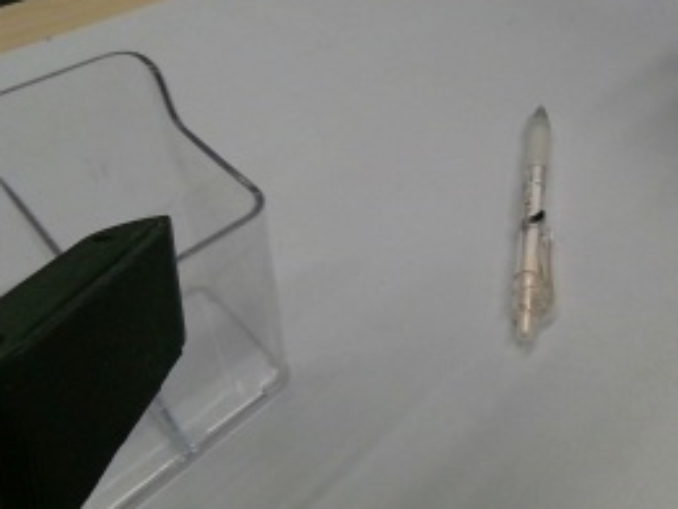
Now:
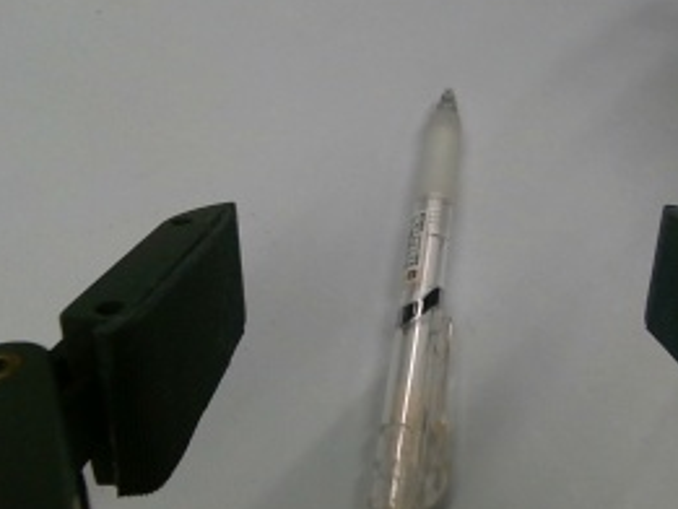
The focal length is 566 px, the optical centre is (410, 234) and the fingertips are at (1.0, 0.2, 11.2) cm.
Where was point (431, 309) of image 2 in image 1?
[539, 221]
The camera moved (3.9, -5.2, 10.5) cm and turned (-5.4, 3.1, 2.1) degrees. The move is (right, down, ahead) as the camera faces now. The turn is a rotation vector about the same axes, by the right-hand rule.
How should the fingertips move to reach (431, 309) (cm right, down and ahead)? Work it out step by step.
Same point in image 1: (539, 221)
Lens distortion: small
With the camera's turn undone = (539, 221) rotated by (5.4, -3.1, -2.1) degrees = (506, 164)
Shift in y = 164 − 309 = -145 px
Pixels from centre = 164 − 234 = -70 px
Depth = (focal length × move down − pixels from centre × move ahead) ÷ shift = (566 × (-5.2) − (-70) × 10.5) ÷ (-145) = (-2943.2 − (-735)) ÷ (-145) = -2208.2 ÷ (-145) = 15.2 cm
Right of the camera = (x − centre x) × depth ÷ focal length = (431 − 410) × 15.2 ÷ 566 = 0.6 cm
Down from the camera = (y − centre y) × depth ÷ focal length = (309 − 234) × 15.2 ÷ 566 = 2.0 cm
Offset = (right, down, depth) − fingertips = (0.6, 2.0, 15.2) − (1.0, 0.2, 11.2) = (-0.4, 1.8, 4.0) cm
Would the fingertips close on that exact spot? no
